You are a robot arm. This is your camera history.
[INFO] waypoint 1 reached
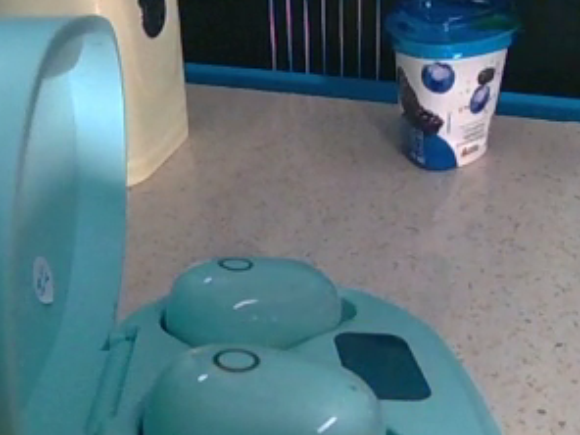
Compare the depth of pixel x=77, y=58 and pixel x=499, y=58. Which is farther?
Comparing pixel x=499, y=58 and pixel x=77, y=58, the more distant object is pixel x=499, y=58.
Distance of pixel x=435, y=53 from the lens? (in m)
From the viewpoint of this photo, pixel x=435, y=53 is 0.500 m away.
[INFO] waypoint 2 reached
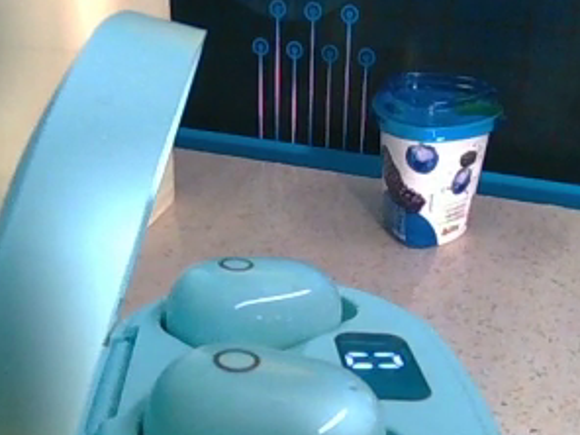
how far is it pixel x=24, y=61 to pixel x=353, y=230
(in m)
Straight-line distance, pixel x=24, y=61 to pixel x=353, y=230: 0.269 m.
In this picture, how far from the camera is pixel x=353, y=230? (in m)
The distance from the camera to pixel x=353, y=230 is 0.596 m.
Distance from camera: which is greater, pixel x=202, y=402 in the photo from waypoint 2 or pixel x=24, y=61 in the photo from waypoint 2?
Between pixel x=202, y=402 in the photo from waypoint 2 and pixel x=24, y=61 in the photo from waypoint 2, the more distant from the lens is pixel x=24, y=61 in the photo from waypoint 2.
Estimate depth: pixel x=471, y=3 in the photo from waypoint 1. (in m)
The z-distance from the camera to pixel x=471, y=3 in the photo from waypoint 1 is 0.529 m.
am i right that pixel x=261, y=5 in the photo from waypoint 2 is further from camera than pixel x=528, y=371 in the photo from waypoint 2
yes
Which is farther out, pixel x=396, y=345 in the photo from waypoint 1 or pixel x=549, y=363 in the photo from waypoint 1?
Between pixel x=396, y=345 in the photo from waypoint 1 and pixel x=549, y=363 in the photo from waypoint 1, the greater distance from the camera belongs to pixel x=549, y=363 in the photo from waypoint 1.
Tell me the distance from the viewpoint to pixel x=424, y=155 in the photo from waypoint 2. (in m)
The range from the camera to pixel x=424, y=155 in the photo from waypoint 2 is 0.524 m.
